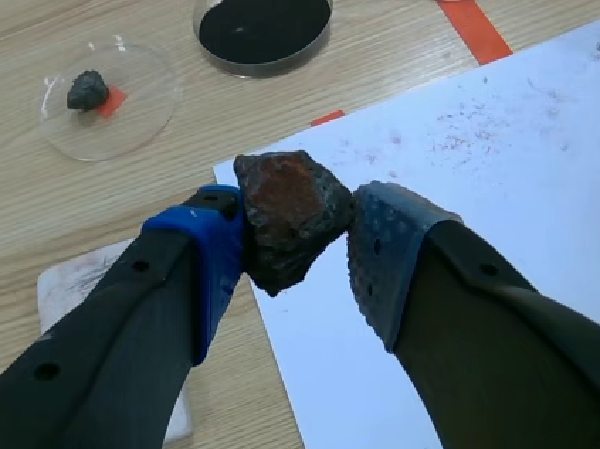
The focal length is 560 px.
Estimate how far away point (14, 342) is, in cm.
28.9
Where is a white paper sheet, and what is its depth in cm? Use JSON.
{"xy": [515, 143], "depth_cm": 29.1}
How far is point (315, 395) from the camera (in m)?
0.253
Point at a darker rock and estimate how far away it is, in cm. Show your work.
Location: (297, 204)
Edge pixels: (290, 152), (302, 278)
Span in pixels = sqrt((302 - 290)^2 + (278 - 152)^2) = 127 px
Actual span ≈ 3.0 cm
Depth = focal length * actual span / span in pixels = 560 * 3.0 / 127 = 13.2 cm
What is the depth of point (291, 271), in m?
0.129
